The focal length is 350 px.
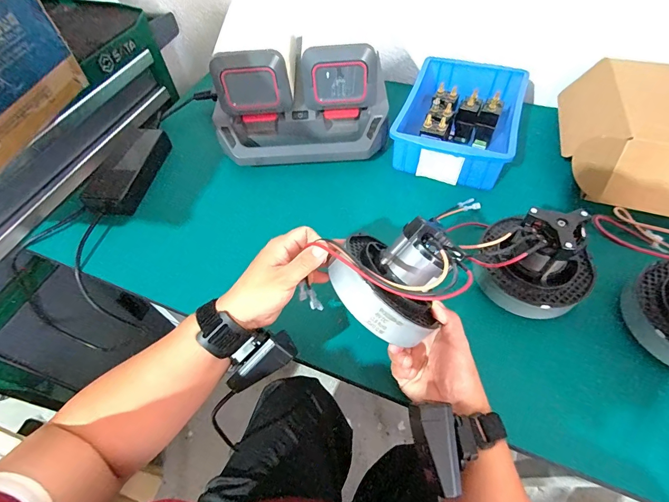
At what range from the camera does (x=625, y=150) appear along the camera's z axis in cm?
43.5

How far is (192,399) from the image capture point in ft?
1.08

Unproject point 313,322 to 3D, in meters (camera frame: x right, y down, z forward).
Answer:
(-0.025, 0.086, 0.415)

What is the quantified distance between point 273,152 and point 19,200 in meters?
0.40

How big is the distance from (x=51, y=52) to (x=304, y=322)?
47.9 centimetres

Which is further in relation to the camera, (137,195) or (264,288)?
(137,195)

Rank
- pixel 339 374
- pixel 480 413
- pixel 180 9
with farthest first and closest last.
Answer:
pixel 180 9
pixel 339 374
pixel 480 413

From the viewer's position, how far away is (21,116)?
16.83 inches

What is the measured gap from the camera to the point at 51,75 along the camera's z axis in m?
0.46

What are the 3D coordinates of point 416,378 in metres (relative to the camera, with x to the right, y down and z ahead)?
(0.084, 0.131, 0.358)

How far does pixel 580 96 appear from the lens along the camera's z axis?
56.4cm

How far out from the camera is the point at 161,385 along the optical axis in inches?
12.13

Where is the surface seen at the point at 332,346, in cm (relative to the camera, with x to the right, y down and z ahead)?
(-0.2, 11.2, 40.7)

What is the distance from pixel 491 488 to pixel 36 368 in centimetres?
73.7

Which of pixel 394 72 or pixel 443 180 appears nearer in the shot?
pixel 443 180

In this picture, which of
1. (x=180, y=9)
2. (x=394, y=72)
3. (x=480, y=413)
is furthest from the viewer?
(x=180, y=9)

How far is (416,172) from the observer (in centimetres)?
55.7

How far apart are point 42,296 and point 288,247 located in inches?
21.20

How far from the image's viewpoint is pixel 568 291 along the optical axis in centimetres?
39.1

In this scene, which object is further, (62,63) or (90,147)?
(90,147)

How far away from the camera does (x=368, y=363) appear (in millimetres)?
399

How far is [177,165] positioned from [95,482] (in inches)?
18.60

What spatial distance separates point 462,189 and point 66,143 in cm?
66.5
